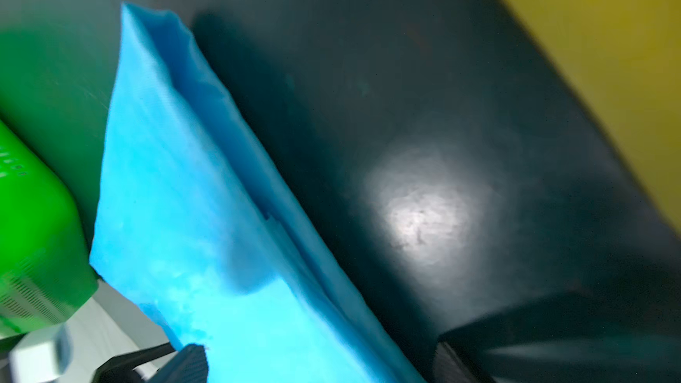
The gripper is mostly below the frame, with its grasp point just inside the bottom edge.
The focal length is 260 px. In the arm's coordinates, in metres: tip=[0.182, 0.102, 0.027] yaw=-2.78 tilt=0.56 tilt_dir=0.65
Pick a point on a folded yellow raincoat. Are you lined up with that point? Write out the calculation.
Folded yellow raincoat: pixel (620, 66)
Going straight down, the gripper lands at: (351, 315)
Gap right in the picture ≈ 0.038 m
Gap up in the picture ≈ 0.090 m
Picture right, in the arm's axes = (cos(yaw), sin(yaw)) = (cos(-2.78), sin(-2.78)) = (-0.935, -0.354)
Picture up, in the arm's axes = (-sin(yaw), cos(yaw)) = (0.354, -0.935)
Move = gap right * picture right + gap up * picture up = 0.038 * (-0.935, -0.354) + 0.090 * (0.354, -0.935) = (-0.004, -0.098) m
Goal = tip + move = (0.182, 0.102) + (-0.004, -0.098) = (0.178, 0.004) m
Length of the move = sqrt((-0.004)^2 + (-0.098)^2) = 0.098 m
Lined up (within 0.02 m)? 0.098 >= 0.02, so no
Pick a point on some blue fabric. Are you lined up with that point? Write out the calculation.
Blue fabric: pixel (198, 228)
Going straight down, the gripper lands at: (351, 315)
Gap right in the picture ≈ -0.056 m
Gap up in the picture ≈ 0.036 m
Picture right, in the arm's axes = (cos(yaw), sin(yaw)) = (cos(-2.78), sin(-2.78)) = (-0.935, -0.354)
Picture up, in the arm's axes = (-sin(yaw), cos(yaw)) = (0.354, -0.935)
Move = gap right * picture right + gap up * picture up = -0.056 * (-0.935, -0.354) + 0.036 * (0.354, -0.935) = (0.065, -0.014) m
Goal = tip + move = (0.182, 0.102) + (0.065, -0.014) = (0.247, 0.088) m
Length of the move = sqrt(0.065^2 + (-0.014)^2) = 0.066 m
Lined up (within 0.02 m)? 0.066 >= 0.02, so no
